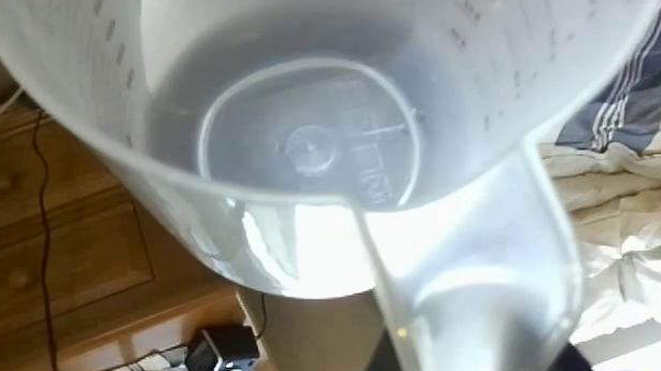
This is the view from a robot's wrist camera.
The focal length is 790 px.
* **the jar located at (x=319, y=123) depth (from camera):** 250 millimeters
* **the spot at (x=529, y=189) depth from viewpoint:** 142 millimeters
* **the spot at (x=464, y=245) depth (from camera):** 146 millimeters
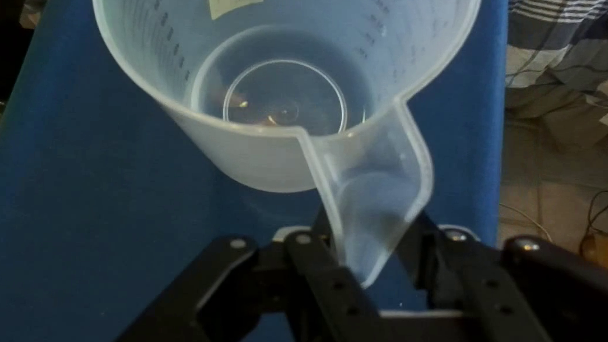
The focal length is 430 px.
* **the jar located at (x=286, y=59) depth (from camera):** 255 millimeters
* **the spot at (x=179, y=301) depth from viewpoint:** 97 millimeters
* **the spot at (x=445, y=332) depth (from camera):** 95 millimeters
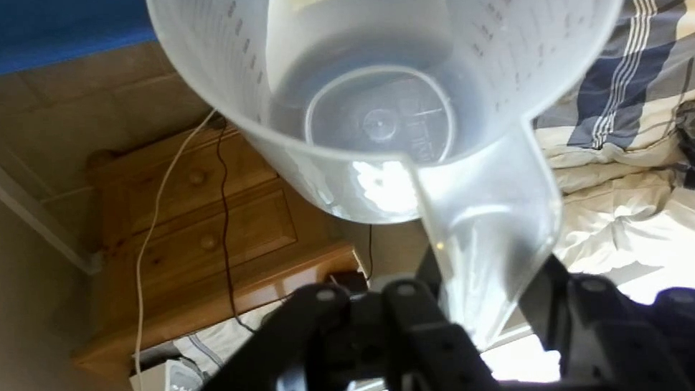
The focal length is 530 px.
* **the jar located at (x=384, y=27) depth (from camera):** 240 millimeters
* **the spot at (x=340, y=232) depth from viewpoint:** 1353 millimeters
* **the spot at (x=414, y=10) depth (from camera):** 233 millimeters
